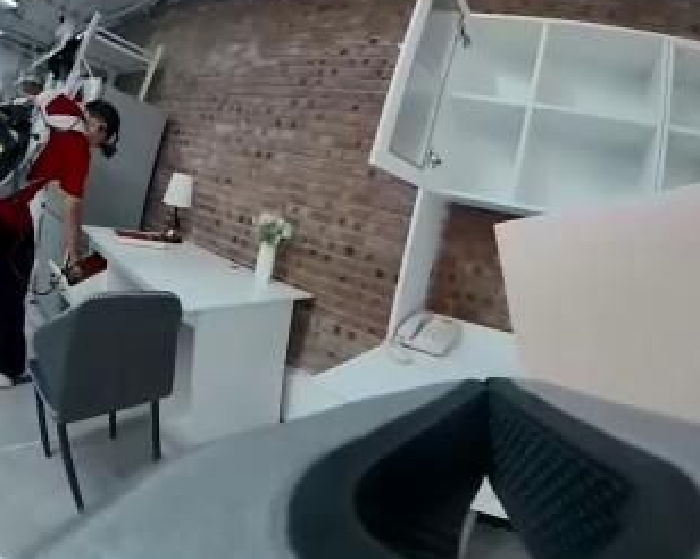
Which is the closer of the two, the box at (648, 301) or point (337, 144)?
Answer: box at (648, 301)
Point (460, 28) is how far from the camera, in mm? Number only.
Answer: 893
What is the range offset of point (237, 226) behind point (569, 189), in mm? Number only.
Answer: 984
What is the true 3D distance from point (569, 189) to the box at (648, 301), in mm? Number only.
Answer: 986
